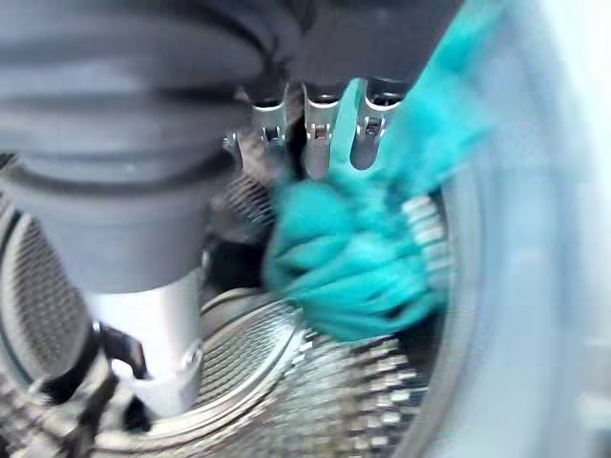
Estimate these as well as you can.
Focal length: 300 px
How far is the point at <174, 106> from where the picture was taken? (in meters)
About 0.046 meters.
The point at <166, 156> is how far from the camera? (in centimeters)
About 4.9 centimeters.
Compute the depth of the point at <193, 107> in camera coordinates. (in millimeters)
About 49 millimeters.
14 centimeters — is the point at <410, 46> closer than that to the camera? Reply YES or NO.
YES.
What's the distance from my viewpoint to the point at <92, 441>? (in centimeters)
About 13.8 centimeters.
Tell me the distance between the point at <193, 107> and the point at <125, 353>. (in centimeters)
About 5.6 centimeters.
